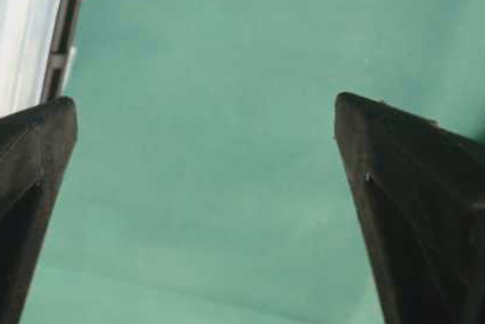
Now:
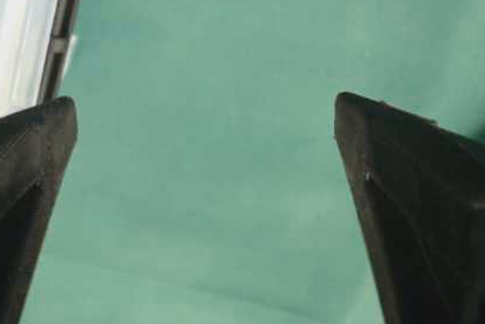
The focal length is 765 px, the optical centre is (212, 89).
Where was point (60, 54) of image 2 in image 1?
[59, 70]
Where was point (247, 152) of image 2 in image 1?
[248, 160]
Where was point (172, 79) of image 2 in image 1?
[172, 89]
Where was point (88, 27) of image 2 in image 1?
[88, 37]
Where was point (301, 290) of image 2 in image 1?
[304, 297]
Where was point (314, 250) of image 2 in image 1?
[316, 257]
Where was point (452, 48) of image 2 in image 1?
[451, 55]
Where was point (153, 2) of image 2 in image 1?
[152, 13]
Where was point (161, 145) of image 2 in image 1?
[162, 155]
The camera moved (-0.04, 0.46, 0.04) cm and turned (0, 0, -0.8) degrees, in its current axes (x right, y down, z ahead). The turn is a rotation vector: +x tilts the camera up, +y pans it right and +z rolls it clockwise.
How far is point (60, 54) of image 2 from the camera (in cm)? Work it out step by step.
Same point in image 1: (59, 70)
Lens distortion: small
Without the rotation = (59, 70) rotated by (0, 0, 0.8) degrees = (59, 68)
Parallax in y = 68 − 54 = 14 px
Pixels from centre = 68 − 89 = -21 px
Depth = (focal length × move down − pixels from centre × move ahead) ÷ parallax = (765 × 0.46 − (-21) × 0.04) ÷ 14 = (351.9 − (-0.84)) ÷ 14 = 352.74 ÷ 14 = 25.2 cm
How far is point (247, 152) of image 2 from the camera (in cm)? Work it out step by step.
Same point in image 1: (248, 160)
Lens distortion: small
Without the rotation = (248, 160) rotated by (0, 0, 0.8) degrees = (247, 160)
Parallax in y = 160 − 152 = 8 px, too small to triangulate
Depth by eye ≈ 37.3 cm
